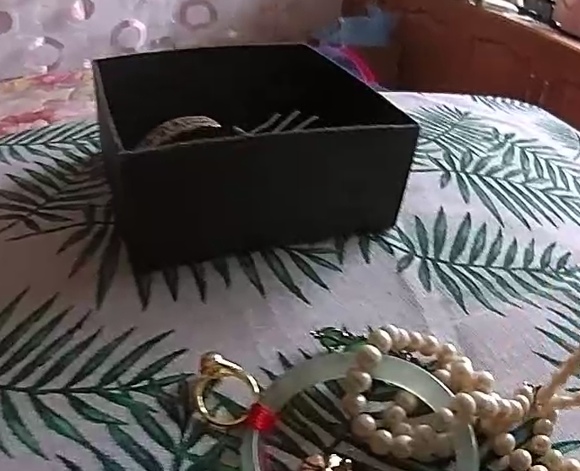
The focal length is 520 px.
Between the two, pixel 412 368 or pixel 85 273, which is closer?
pixel 412 368

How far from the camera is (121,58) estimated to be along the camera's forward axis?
268mm

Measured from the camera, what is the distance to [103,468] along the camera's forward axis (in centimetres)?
13.6

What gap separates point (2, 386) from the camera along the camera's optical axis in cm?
15.5

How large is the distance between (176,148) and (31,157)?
6.36 inches

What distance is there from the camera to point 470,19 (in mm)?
1584

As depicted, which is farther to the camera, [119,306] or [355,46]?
[355,46]

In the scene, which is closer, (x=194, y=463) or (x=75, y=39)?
(x=194, y=463)

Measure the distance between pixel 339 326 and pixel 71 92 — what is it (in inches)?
47.48

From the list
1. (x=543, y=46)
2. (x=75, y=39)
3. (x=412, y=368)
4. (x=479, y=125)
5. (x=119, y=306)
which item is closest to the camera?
(x=412, y=368)

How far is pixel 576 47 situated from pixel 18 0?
186.8 cm

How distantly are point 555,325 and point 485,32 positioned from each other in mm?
1599

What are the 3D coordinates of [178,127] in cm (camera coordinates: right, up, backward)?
(-4.2, 4.2, -19.2)

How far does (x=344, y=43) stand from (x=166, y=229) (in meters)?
1.78

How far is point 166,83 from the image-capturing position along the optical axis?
11.27 inches

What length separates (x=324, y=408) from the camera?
16.2 cm

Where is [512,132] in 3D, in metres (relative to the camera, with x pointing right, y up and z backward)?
(0.181, 0.092, -0.400)

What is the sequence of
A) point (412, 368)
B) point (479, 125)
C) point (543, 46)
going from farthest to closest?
point (543, 46)
point (479, 125)
point (412, 368)

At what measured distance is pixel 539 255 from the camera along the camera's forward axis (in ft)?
0.83

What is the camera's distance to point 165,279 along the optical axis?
207 millimetres

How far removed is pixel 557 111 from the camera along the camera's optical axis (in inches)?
53.38

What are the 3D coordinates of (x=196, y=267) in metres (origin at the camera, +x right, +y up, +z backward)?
(-0.039, -0.013, -0.216)

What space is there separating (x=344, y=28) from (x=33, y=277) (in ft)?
5.92
